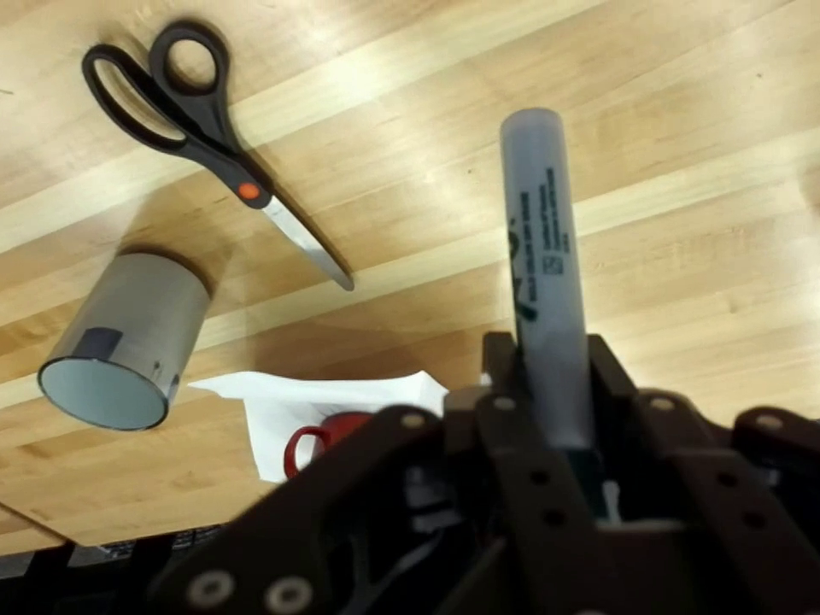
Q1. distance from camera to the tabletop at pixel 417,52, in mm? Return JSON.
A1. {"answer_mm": 306}

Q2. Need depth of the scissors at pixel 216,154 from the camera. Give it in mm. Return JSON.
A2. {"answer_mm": 339}

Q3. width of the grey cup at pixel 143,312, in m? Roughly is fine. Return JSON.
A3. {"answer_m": 0.07}

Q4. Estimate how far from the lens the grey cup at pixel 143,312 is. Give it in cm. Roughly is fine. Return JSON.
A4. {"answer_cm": 37}

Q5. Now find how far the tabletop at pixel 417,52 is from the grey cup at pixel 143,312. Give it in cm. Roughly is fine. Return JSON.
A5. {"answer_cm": 22}

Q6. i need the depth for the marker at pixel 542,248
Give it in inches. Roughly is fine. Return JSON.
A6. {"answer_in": 6}

